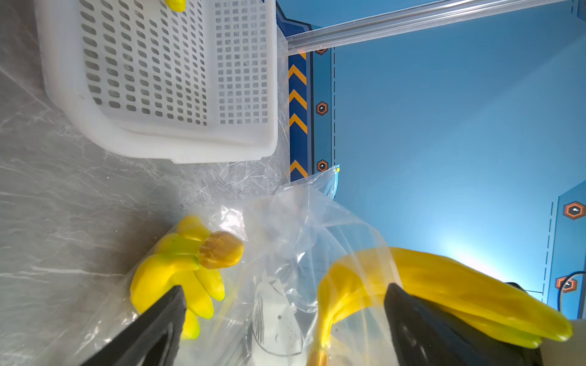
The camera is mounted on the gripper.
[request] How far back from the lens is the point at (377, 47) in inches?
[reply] Roughly 26.6 in from the viewpoint.
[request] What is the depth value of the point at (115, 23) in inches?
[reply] It's about 8.0 in away.
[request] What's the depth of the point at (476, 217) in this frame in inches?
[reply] Approximately 24.7 in.
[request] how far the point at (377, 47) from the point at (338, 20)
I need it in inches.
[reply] About 6.0 in apart.
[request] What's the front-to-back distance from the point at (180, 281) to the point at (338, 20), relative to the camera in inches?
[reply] About 18.3 in.
